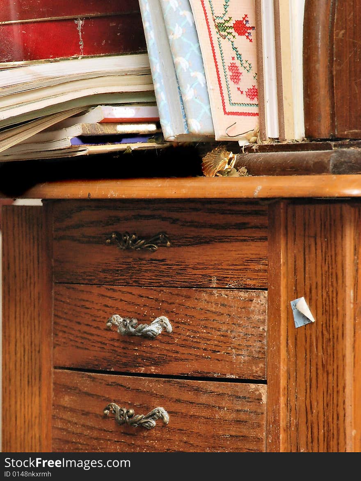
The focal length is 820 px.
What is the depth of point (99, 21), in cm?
66.6
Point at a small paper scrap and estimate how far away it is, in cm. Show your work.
Position in the image: (301, 312)
Endpoints: (297, 299), (305, 324)
Apparent size = sqrt((305 - 297)^2 + (324 - 299)^2) = 26 px
Real size ≈ 1.9 cm
Distance from the camera = focal length * real size / apparent size = 820 * 1.9 / 26 = 59.9 cm
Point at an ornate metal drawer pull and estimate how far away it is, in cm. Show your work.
Position in the image: (137, 418)
Endpoints: (104, 412), (168, 419)
Apparent size = sqrt((168 - 104)^2 + (419 - 412)^2) = 64 px
Real size ≈ 5.0 cm
Distance from the camera = focal length * real size / apparent size = 820 * 5.0 / 64 = 64.1 cm
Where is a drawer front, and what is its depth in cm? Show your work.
Position in the image: (178, 264)
Endpoints: (54, 241), (266, 245)
Apparent size = sqrt((266 - 54)^2 + (245 - 241)^2) = 212 px
Real size ≈ 16.2 cm
Distance from the camera = focal length * real size / apparent size = 820 * 16.2 / 212 = 62.7 cm
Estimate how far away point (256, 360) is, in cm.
59.8
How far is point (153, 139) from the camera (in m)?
0.655
